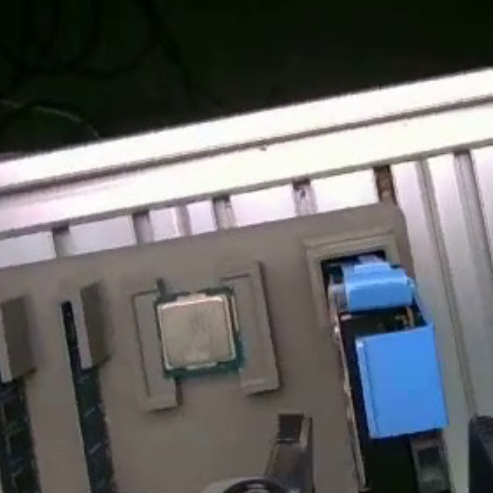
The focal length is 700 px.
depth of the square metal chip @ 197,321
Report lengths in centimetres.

32 centimetres

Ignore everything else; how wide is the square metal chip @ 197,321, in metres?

0.03 metres

